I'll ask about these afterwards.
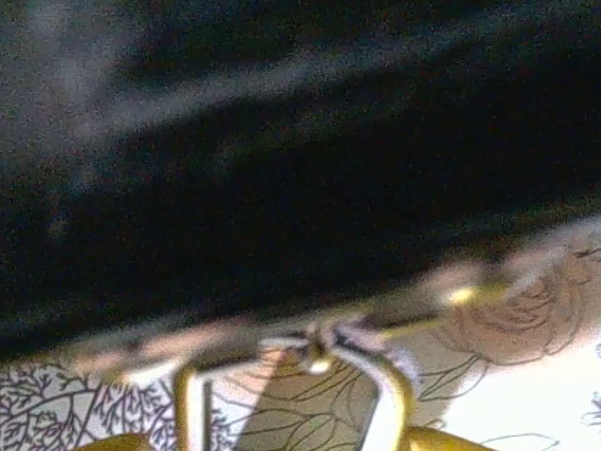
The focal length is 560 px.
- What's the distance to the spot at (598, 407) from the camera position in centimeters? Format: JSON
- {"result_cm": 10.3}
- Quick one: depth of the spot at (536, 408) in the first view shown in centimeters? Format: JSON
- {"result_cm": 10.3}
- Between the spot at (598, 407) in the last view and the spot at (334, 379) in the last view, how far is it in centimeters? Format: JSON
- {"result_cm": 4.8}
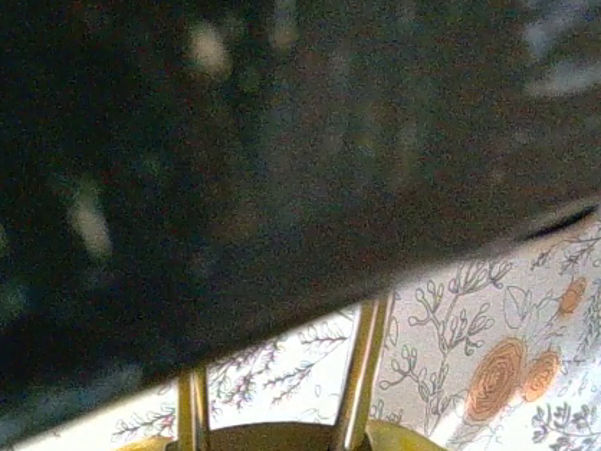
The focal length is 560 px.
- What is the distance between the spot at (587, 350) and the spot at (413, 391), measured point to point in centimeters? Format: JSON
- {"result_cm": 13.8}
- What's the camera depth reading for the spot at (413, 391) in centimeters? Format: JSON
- {"result_cm": 19.7}
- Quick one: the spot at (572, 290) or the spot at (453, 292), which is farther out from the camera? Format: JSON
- {"result": "spot at (572, 290)"}
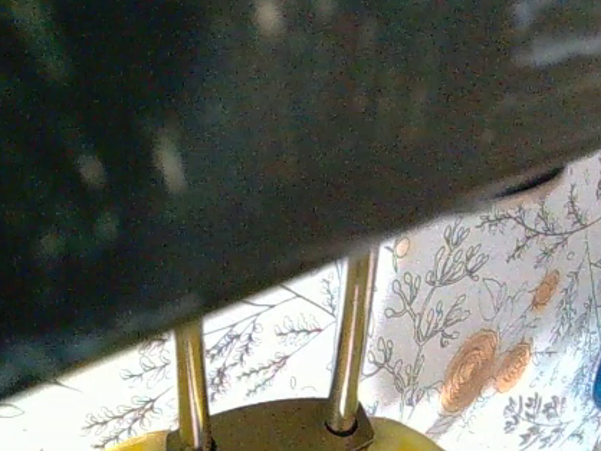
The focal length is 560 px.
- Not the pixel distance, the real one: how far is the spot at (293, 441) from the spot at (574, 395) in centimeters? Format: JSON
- {"result_cm": 31.0}
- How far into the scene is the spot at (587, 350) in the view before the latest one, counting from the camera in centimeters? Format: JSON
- {"result_cm": 28.8}
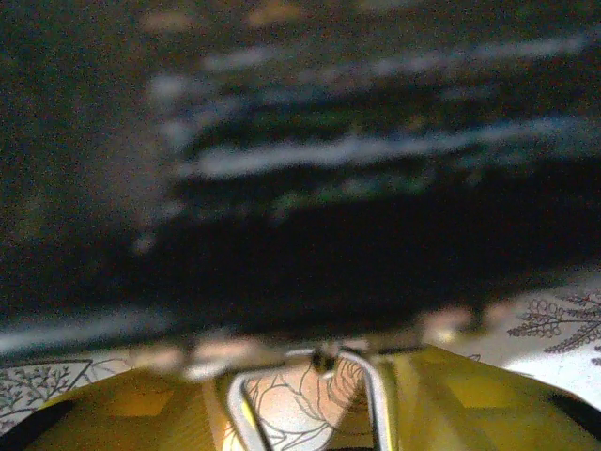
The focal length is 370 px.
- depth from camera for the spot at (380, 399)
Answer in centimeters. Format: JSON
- {"result_cm": 9.4}
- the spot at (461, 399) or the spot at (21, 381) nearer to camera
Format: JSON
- {"result": "spot at (461, 399)"}
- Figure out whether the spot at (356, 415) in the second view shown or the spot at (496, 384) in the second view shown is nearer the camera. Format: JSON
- {"result": "spot at (356, 415) in the second view shown"}
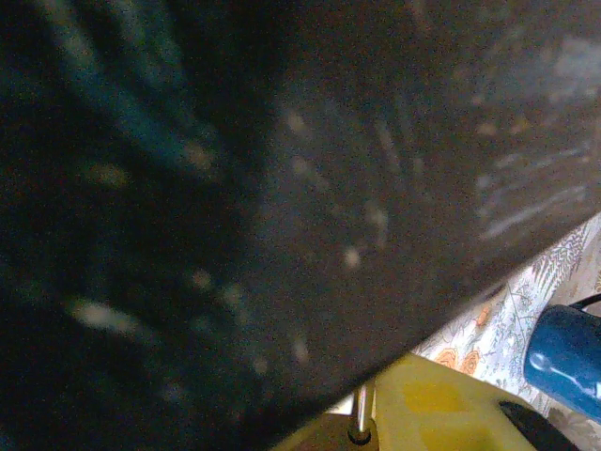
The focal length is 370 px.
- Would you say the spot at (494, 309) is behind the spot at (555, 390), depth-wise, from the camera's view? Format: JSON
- {"result": false}
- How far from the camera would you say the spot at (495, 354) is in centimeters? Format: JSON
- {"result_cm": 28.8}
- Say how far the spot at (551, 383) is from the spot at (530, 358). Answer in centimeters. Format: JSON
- {"result_cm": 2.4}
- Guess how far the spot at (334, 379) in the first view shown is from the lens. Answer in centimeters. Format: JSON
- {"result_cm": 10.3}
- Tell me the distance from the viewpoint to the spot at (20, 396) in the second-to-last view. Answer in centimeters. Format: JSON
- {"result_cm": 9.5}
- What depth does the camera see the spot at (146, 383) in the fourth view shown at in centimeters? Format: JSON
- {"result_cm": 7.2}
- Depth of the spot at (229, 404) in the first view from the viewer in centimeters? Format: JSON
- {"result_cm": 10.2}
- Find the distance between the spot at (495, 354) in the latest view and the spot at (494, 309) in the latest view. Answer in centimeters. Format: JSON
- {"result_cm": 5.0}
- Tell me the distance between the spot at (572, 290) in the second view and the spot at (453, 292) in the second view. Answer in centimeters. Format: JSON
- {"result_cm": 9.2}
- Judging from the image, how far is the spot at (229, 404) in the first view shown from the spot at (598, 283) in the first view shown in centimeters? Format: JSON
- {"result_cm": 7.1}
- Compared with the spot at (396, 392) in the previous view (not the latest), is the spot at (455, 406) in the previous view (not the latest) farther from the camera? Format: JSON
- {"result": false}
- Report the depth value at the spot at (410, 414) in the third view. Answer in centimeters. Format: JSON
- {"result_cm": 21.4}
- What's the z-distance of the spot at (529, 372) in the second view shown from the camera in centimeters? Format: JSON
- {"result_cm": 25.3}
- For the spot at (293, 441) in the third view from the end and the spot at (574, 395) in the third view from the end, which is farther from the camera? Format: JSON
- {"result": "spot at (574, 395) in the third view from the end"}
